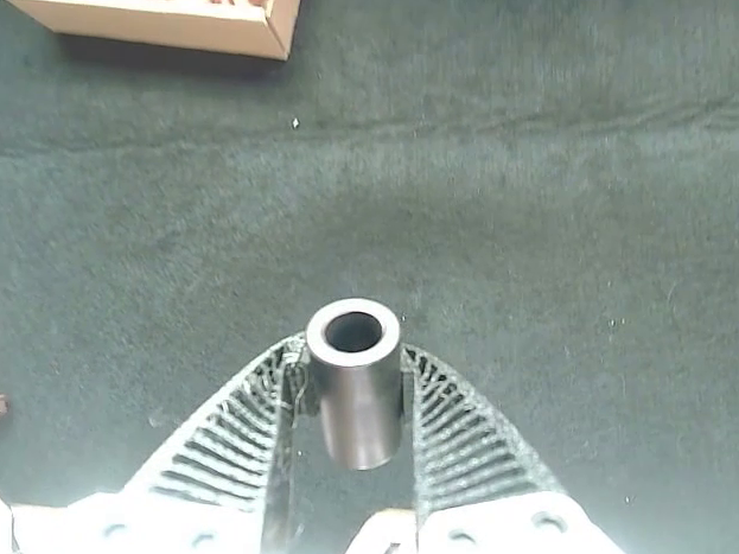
Question: is the dark grey sleeve at (x=354, y=388) more distant from the lens than point (x=25, y=94)
A. Yes
B. No
Answer: B

Question: What is the depth value of point (x=163, y=259)?
A. 76cm
B. 118cm
C. 32cm
D. 49cm
Answer: C

Question: 21cm — is point (x=205, y=343) closer than that to the camera?
A. No
B. Yes
Answer: A

Question: depth from camera for point (x=324, y=298)
A. 14cm
B. 7cm
C. 30cm
Answer: C

Question: Camera distance of point (x=434, y=196)?
A. 30cm
B. 43cm
Answer: A

Question: Does point (x=682, y=533) sit beyond the 10cm mark from the camera?
A. Yes
B. No
Answer: A

